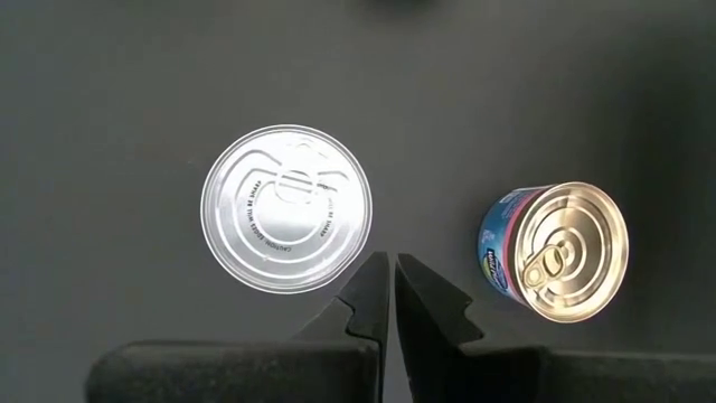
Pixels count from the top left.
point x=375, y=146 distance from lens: 22.9 cm
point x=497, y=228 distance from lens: 22.6 cm
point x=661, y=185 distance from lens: 29.7 cm
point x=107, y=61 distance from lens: 18.8 cm
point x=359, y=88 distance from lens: 22.5 cm
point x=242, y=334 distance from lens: 21.1 cm
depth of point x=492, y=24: 24.8 cm
